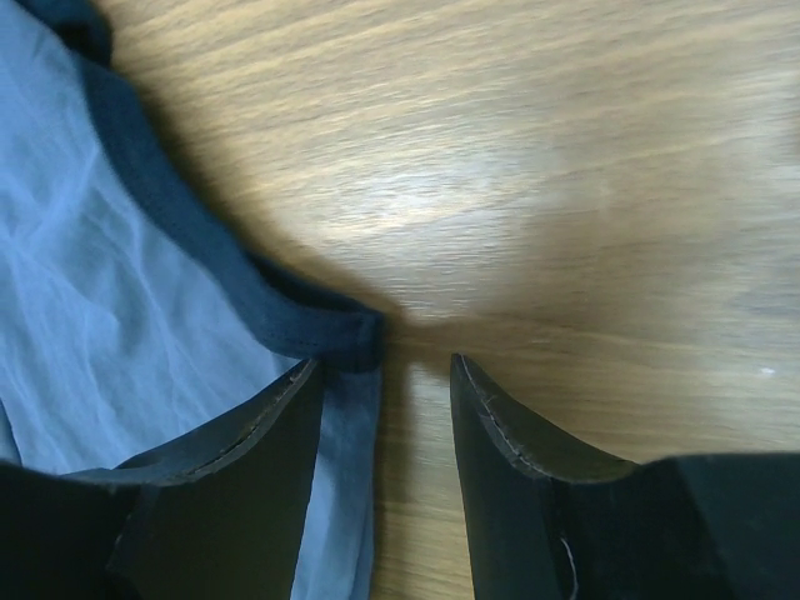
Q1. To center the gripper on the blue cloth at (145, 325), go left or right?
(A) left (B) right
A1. A

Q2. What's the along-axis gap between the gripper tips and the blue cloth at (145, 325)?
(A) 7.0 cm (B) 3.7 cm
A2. B

